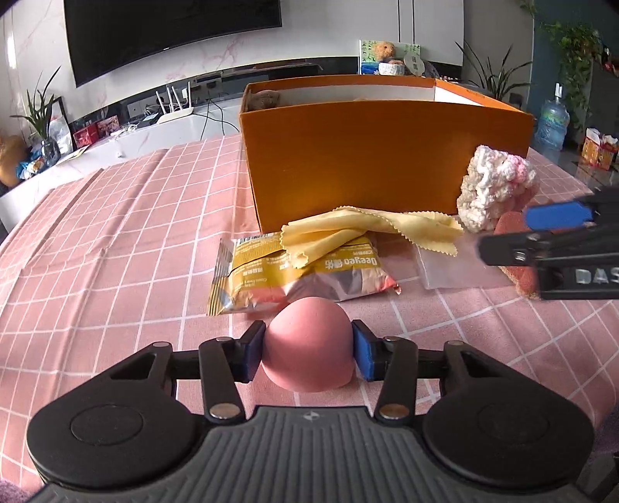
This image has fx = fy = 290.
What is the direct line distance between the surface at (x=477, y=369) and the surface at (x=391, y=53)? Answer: 171 centimeters
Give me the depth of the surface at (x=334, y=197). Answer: 24 centimeters
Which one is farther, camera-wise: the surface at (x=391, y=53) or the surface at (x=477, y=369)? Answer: the surface at (x=391, y=53)
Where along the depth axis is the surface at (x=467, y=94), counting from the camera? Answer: 30 centimeters
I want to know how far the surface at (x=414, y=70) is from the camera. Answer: 134 centimeters
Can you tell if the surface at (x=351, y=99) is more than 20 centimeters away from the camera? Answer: yes
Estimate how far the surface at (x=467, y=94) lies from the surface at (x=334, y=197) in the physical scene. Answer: 27 centimeters
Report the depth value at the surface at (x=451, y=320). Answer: 18 centimeters
